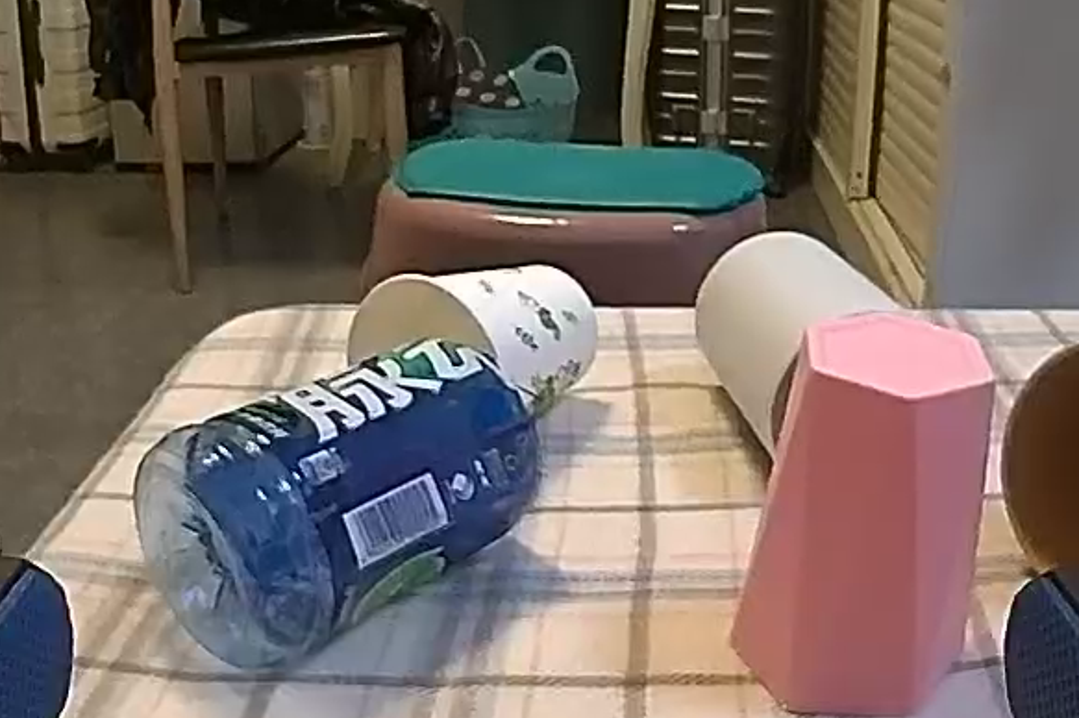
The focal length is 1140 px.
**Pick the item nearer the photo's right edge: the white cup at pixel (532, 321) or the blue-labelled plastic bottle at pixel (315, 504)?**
The white cup

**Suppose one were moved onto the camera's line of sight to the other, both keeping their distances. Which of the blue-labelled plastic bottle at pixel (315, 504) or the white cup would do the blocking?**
The blue-labelled plastic bottle

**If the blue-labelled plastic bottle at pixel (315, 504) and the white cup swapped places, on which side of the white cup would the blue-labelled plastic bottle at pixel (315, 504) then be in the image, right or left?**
Right

